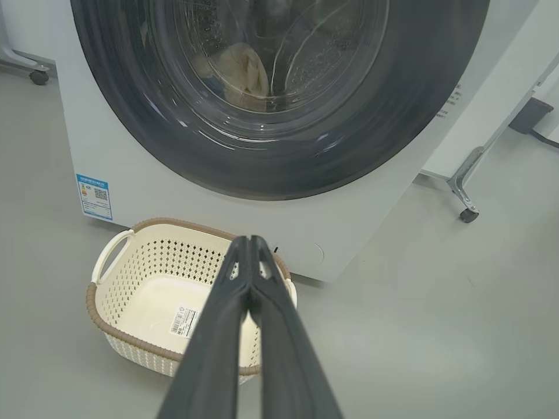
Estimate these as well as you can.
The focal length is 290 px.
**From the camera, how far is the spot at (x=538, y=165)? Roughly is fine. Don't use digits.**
Two thousand one hundred thirty-eight millimetres.

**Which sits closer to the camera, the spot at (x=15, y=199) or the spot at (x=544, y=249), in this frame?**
The spot at (x=15, y=199).

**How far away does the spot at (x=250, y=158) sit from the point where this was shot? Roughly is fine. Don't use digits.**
Four hundred forty millimetres.

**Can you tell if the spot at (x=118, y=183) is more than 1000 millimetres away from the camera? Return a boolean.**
False

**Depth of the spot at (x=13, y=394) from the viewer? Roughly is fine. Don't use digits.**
Three hundred fifty-four millimetres.

